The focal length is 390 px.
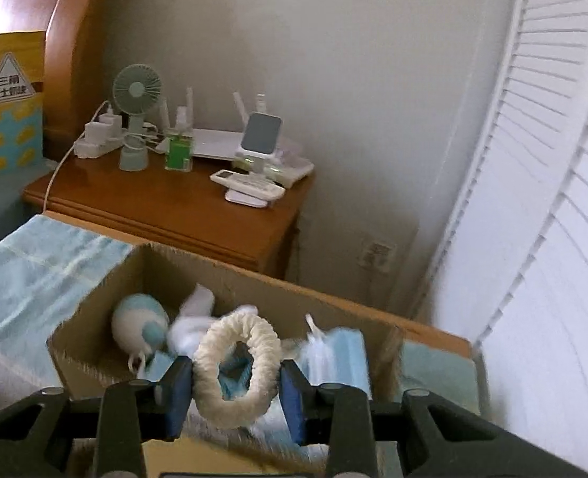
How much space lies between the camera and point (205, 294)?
1.062ft

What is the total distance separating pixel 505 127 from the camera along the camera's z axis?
62.9 cm

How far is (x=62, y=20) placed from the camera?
0.657 m

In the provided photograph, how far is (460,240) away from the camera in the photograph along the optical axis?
2.500 ft

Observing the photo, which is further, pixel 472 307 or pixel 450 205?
pixel 450 205

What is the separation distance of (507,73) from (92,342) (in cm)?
80.1

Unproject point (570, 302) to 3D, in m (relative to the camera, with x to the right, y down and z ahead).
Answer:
(0.238, 0.046, 0.272)

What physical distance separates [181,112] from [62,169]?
0.269 m

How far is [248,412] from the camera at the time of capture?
115 millimetres

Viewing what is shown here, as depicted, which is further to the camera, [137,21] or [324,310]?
[137,21]

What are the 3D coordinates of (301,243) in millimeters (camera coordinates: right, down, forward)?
(20, 11, 1022)

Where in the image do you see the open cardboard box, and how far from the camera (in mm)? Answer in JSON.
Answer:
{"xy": [80, 337], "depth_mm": 243}

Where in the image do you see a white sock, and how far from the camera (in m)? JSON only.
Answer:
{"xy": [191, 324], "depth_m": 0.282}

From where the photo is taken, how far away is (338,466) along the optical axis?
0.059 meters

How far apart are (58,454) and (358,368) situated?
21.1cm

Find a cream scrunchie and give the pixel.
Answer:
(236, 371)

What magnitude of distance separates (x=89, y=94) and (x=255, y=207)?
498mm

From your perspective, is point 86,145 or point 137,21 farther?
point 137,21

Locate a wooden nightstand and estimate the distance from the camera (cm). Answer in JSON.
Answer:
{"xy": [170, 210], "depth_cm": 62.7}

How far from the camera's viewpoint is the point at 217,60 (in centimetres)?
83.9

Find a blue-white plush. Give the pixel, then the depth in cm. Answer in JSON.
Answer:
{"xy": [138, 324], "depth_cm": 27.1}

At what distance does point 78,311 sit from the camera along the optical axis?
0.789 feet
